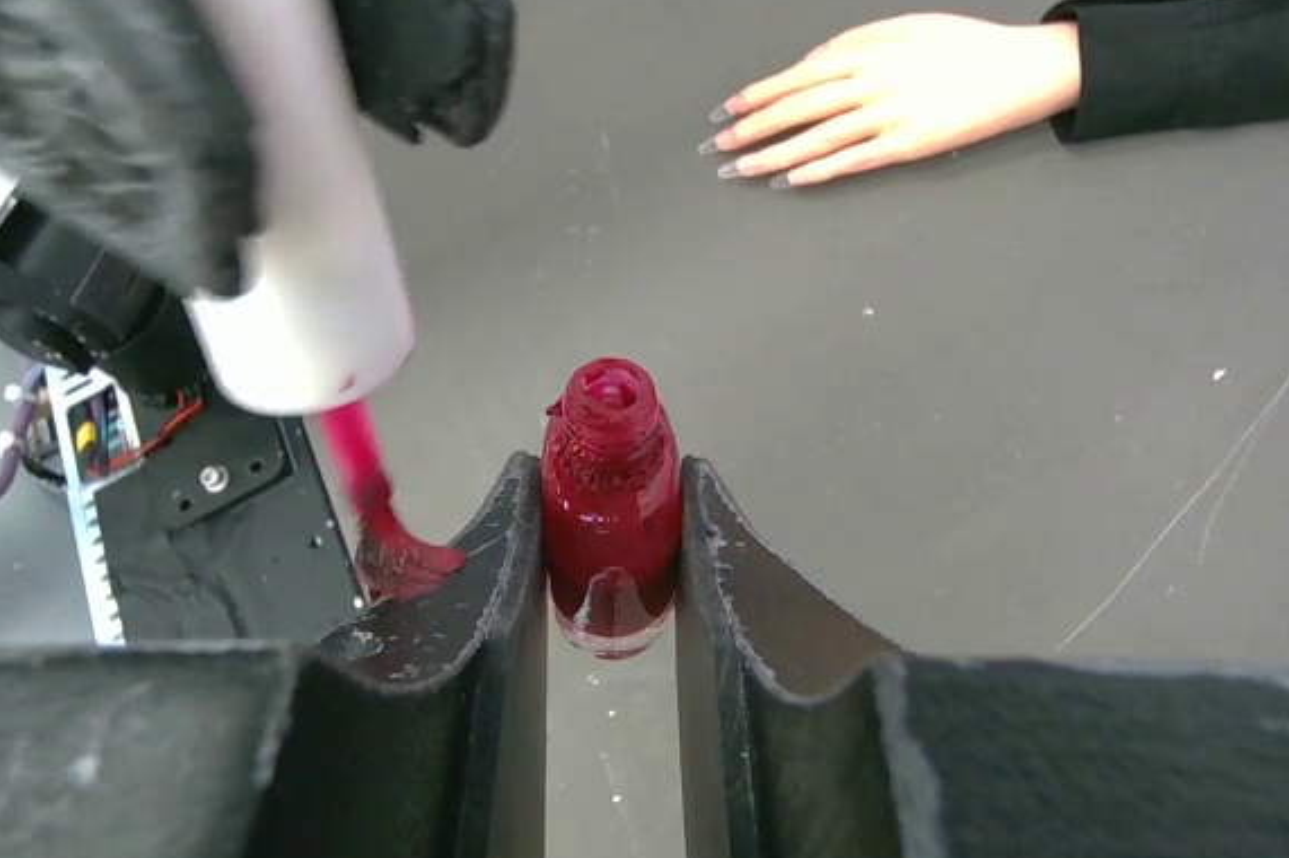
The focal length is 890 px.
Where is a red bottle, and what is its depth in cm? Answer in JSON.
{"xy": [612, 457], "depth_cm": 11.2}
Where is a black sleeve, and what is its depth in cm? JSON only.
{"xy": [1265, 44], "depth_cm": 42.7}
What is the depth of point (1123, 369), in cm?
41.5
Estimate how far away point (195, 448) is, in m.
0.463
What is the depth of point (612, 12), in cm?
56.0
